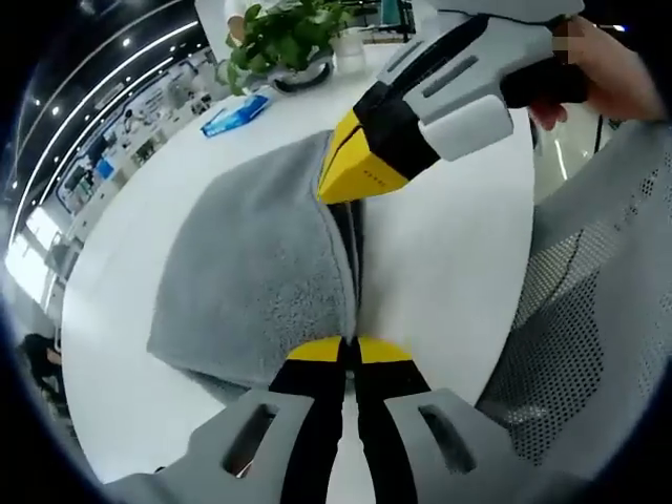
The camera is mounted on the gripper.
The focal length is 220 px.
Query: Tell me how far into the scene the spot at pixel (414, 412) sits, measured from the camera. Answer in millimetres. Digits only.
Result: 50
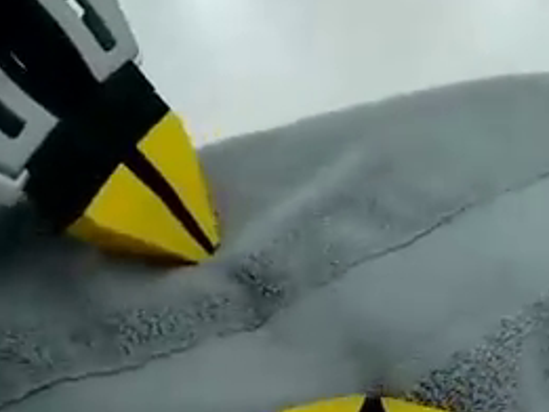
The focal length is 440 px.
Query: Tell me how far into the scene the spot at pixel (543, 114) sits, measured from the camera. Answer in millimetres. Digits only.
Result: 203
